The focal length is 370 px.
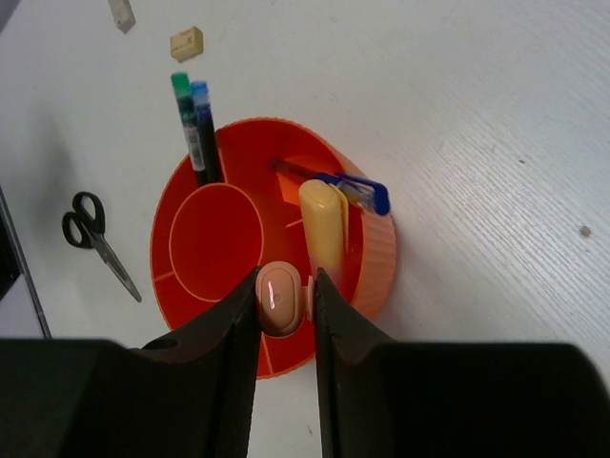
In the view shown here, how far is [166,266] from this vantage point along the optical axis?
0.248 meters

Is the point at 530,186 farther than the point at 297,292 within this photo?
Yes

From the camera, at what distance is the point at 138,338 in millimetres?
376

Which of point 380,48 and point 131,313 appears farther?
point 131,313

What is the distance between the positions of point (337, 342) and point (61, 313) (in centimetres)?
47.0

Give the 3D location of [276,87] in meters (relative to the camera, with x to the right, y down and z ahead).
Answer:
(-0.025, -0.130, 0.328)

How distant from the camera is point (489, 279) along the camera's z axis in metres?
0.238

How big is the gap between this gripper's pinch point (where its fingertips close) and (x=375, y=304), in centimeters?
10.1

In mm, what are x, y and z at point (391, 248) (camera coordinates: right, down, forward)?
(56, 9, 242)

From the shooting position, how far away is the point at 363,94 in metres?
0.291

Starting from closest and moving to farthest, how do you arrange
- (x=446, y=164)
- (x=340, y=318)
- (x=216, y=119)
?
(x=340, y=318)
(x=446, y=164)
(x=216, y=119)

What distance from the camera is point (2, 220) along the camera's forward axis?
0.510m

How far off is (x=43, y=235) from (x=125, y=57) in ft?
0.800

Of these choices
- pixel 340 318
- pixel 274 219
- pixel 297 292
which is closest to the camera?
pixel 340 318

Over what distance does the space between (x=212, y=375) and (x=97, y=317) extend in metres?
0.405

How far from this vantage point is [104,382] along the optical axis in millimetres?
39

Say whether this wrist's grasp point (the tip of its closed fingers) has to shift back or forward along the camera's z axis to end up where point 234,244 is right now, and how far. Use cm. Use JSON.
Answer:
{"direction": "forward", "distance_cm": 8.9}

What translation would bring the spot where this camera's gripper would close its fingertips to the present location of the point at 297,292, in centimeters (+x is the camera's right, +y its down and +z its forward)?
(0.4, 0.2, -3.0)

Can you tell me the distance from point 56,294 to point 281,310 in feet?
1.453

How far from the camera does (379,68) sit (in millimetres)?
287

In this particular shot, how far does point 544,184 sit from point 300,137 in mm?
154

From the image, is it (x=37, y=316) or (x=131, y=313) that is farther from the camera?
(x=37, y=316)

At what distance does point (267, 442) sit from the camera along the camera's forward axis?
0.298 m

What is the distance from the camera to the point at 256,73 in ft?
1.116

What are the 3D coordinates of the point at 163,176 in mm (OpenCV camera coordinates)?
(-145, -60, 382)

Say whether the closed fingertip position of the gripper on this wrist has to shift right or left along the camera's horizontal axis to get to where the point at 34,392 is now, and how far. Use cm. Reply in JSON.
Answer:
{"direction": "left", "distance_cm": 1.6}

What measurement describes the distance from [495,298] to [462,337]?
0.033 metres
